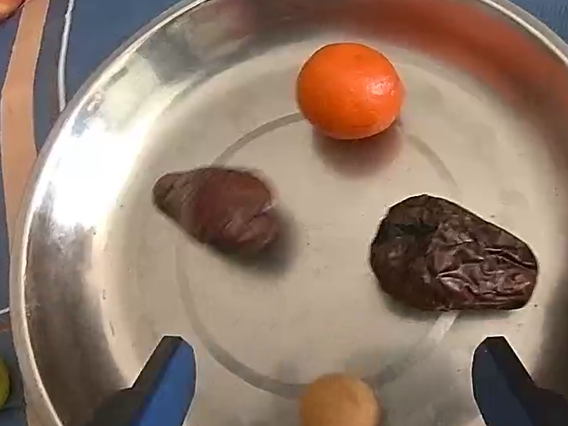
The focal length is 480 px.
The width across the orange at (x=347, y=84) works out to 0.039 m.
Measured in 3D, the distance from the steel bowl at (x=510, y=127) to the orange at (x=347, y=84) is 0.066 m.
